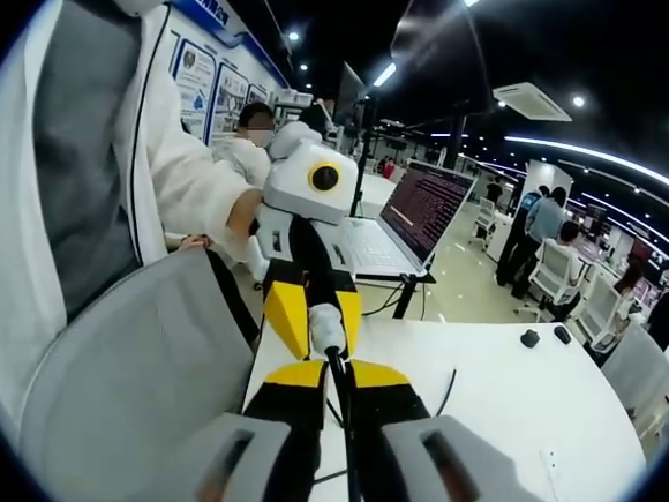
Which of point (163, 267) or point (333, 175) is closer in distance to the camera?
point (333, 175)

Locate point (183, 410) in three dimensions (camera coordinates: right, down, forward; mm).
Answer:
(-196, 204, 218)

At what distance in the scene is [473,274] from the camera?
9.872 ft

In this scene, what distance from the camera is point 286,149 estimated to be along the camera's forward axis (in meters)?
0.20

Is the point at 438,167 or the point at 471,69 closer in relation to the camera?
the point at 471,69

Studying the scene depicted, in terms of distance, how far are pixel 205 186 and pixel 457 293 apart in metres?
2.73

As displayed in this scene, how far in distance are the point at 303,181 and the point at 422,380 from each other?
448mm

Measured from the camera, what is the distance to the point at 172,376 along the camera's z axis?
224 mm

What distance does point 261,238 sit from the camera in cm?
17.7

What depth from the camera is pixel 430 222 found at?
54.3 cm

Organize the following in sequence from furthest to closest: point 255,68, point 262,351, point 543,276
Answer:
point 255,68 > point 543,276 > point 262,351

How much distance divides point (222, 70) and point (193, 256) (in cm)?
251.5

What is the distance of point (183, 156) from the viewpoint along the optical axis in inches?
10.89

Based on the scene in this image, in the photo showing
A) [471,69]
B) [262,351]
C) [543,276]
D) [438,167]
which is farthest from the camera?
[543,276]

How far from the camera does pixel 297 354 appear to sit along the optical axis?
0.435ft

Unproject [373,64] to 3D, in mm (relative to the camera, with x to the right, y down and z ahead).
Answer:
(602, -3026, 3043)

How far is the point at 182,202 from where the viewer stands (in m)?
0.28

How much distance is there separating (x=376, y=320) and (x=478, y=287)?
8.753 feet

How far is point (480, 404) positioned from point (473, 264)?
3490 millimetres

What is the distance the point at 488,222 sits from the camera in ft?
12.68

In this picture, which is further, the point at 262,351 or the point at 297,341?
the point at 262,351

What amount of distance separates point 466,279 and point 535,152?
4240 mm

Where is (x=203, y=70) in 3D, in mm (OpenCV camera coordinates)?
(-1182, -1609, 1488)
